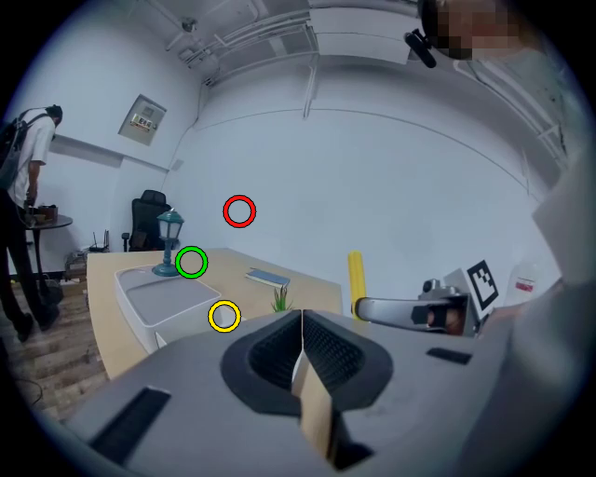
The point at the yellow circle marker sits 0.30 meters from the camera.
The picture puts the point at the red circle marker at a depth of 1.15 meters.
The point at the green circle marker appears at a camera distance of 0.64 meters.
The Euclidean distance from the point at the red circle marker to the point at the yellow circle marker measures 1.00 meters.
